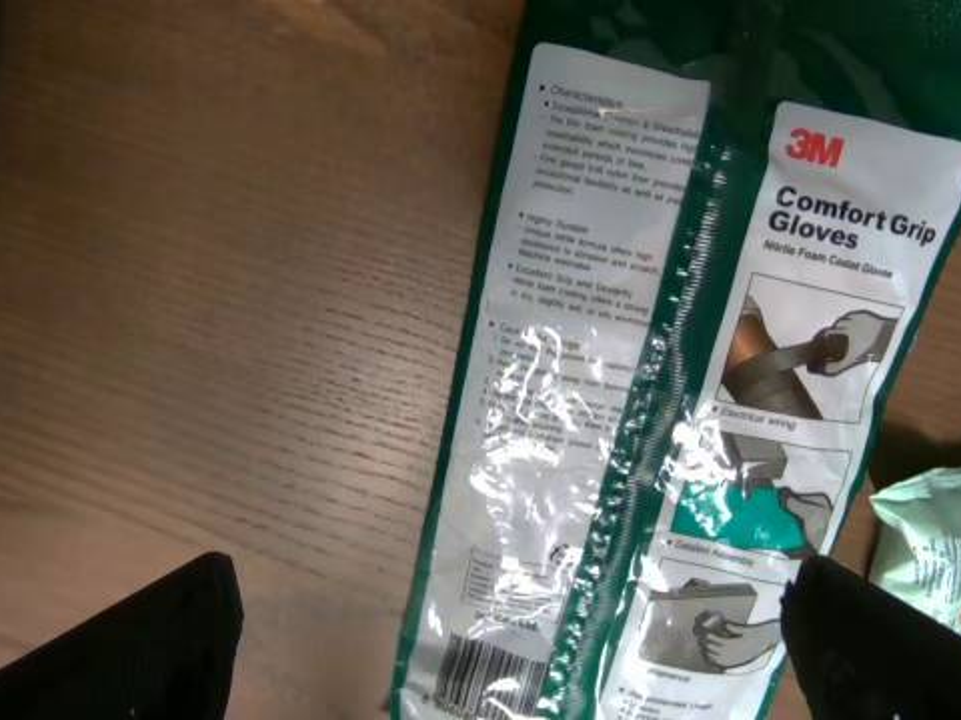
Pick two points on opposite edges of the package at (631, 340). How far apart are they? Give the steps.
True size ≈ 12.9 cm
Endpoints: (466, 309), (885, 390)
Apparent size = √((885 - 466)² + (390 - 309)²) = 427 px
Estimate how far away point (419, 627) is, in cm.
23.0
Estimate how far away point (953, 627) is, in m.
0.205
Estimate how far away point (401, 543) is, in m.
0.233
